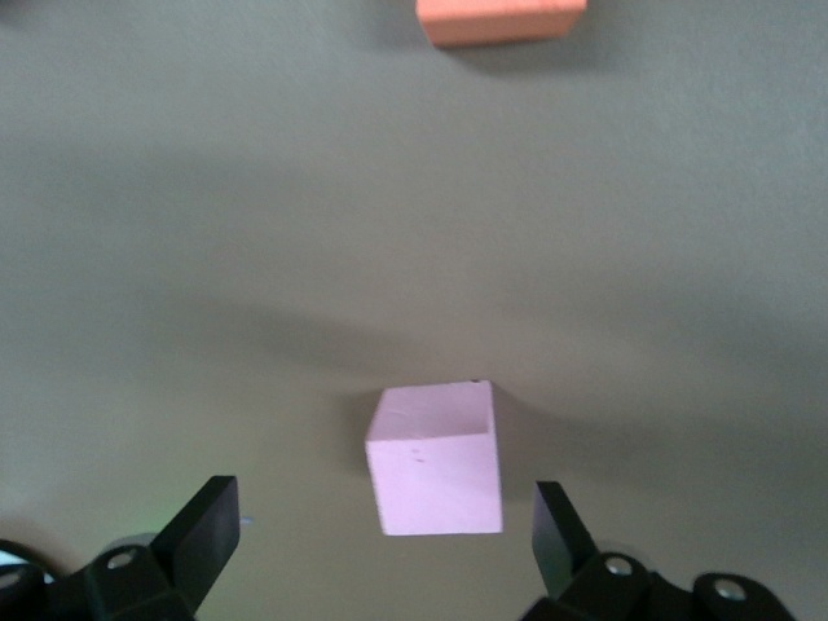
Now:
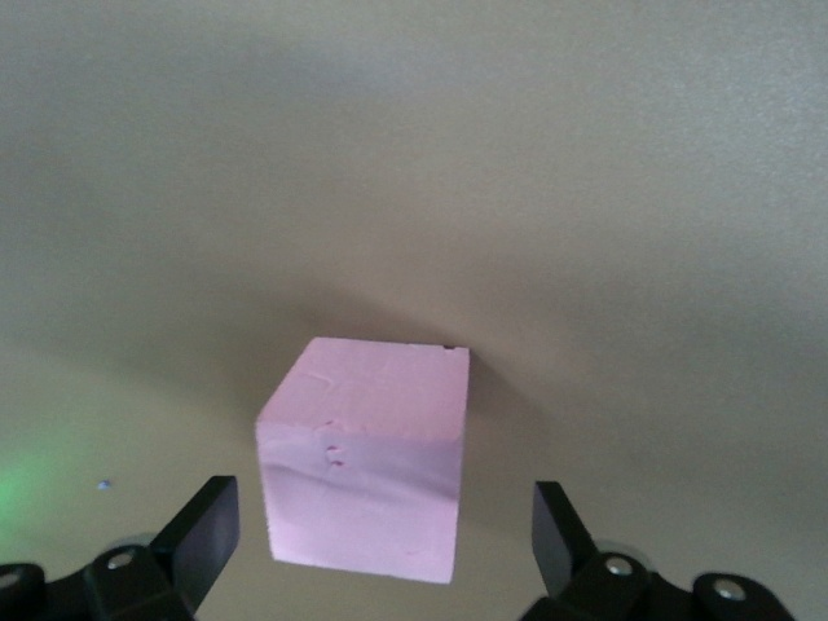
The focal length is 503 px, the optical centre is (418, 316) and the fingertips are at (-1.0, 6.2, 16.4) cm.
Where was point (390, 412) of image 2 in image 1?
[446, 426]
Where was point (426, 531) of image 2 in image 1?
[480, 497]
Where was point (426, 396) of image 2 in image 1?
[466, 413]
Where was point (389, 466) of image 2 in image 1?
[452, 458]
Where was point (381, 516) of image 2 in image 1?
[450, 492]
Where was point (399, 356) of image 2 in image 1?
[443, 391]
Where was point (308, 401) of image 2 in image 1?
[393, 426]
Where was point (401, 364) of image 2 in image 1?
[446, 396]
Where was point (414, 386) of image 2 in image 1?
[458, 408]
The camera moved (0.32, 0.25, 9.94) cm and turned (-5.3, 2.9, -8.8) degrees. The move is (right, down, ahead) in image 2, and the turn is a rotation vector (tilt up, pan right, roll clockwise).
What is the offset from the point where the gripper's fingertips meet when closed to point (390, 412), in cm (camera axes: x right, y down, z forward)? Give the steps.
Match in image 1: (446, 426)
Lens distortion: small
With the camera's turn undone = (446, 426) rotated by (5.3, -2.9, 8.8) degrees = (407, 379)
Shift in y = 379 - 412 = -33 px
Pixels from centre = 379 - 316 = 63 px
Depth = (focal length * move down - pixels from centre * move ahead) / shift = (503 * 0.25 - 63 * 9.94) / (-33) = (125.75 - 626.22) / (-33) = -500.47 / (-33) = 15.2 cm
Right of the camera = (x - centre x) * depth / focal length = (390 - 418) * 15.2 / 503 = -0.8 cm
Down from the camera = (y - centre y) * depth / focal length = (412 - 316) * 15.2 / 503 = 2.9 cm
Offset = (right, down, depth) - fingertips = (-0.8, 2.9, 15.2) - (-1.0, 6.2, 16.4) = (0.2, -3.3, -1.2) cm
If I closed now, would that point be between the fingertips? no
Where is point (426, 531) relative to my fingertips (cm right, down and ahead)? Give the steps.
Match in image 1: (480, 497)
Lens distortion: small
With the camera's turn undone = (480, 497) rotated by (5.3, -2.9, 8.8) degrees = (429, 451)
Shift in y = 451 - 531 = -80 px
Pixels from centre = 451 - 316 = 135 px
Depth = (focal length * move down - pixels from centre * move ahead) / shift = (503 * 0.25 - 135 * 9.94) / (-80) = (125.75 - 1341.9) / (-80) = -1216.15 / (-80) = 15.2 cm
Right of the camera = (x - centre x) * depth / focal length = (426 - 418) * 15.2 / 503 = 0.2 cm
Down from the camera = (y - centre y) * depth / focal length = (531 - 316) * 15.2 / 503 = 6.5 cm
Offset = (right, down, depth) - fingertips = (0.2, 6.5, 15.2) - (-1.0, 6.2, 16.4) = (1.2, 0.3, -1.2) cm
If I closed now, would that point be between the fingertips? yes
